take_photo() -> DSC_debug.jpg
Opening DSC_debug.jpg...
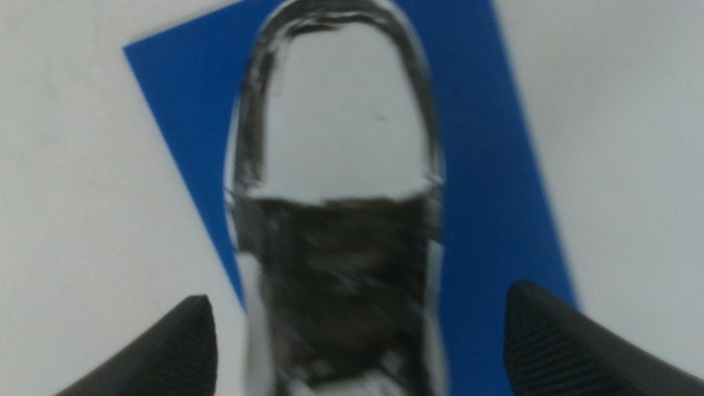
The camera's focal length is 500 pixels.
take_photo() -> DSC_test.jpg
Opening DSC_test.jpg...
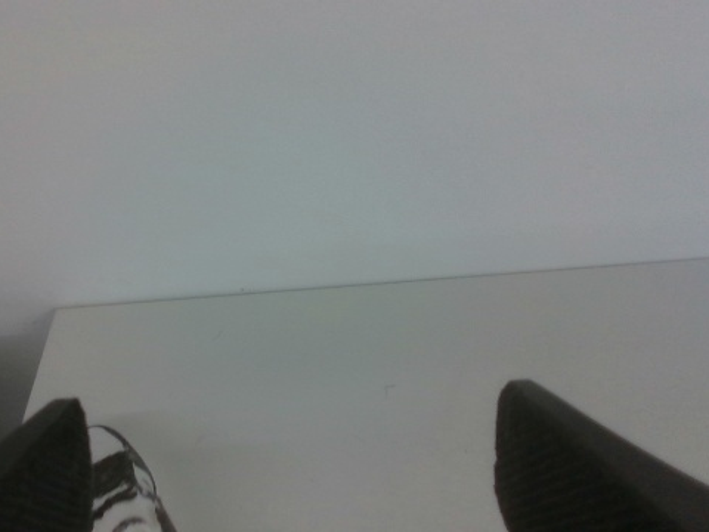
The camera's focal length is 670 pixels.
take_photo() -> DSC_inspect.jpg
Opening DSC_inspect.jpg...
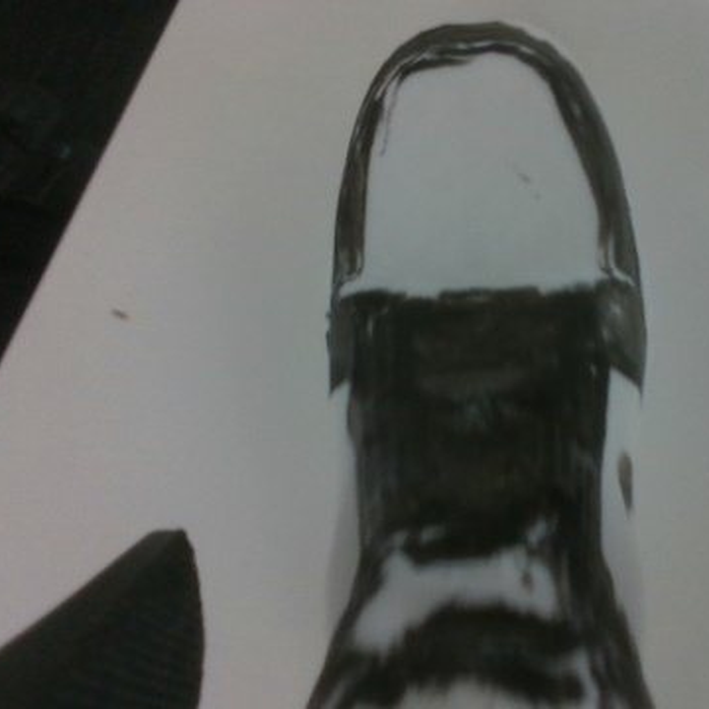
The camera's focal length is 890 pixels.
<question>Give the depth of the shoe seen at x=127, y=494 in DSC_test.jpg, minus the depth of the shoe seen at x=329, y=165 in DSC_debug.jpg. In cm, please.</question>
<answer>29.9cm</answer>
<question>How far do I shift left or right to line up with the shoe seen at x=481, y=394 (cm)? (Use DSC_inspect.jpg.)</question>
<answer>0.1cm left</answer>
